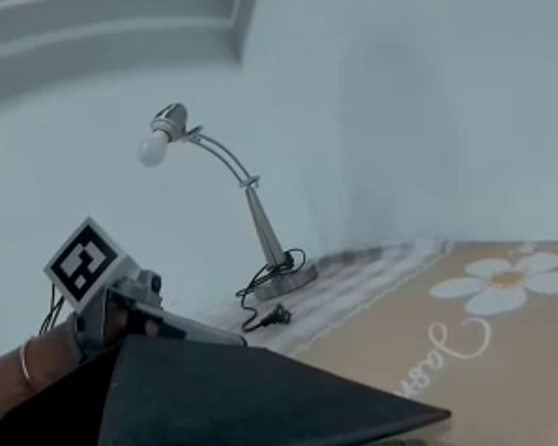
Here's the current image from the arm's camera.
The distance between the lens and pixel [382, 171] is 57.4 centimetres.
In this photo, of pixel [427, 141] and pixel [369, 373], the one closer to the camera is pixel [369, 373].
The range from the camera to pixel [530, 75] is 29.5 centimetres.
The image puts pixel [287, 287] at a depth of 59.9 centimetres.
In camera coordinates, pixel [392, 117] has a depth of 52.7 centimetres.
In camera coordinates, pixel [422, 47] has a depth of 44.2 centimetres.
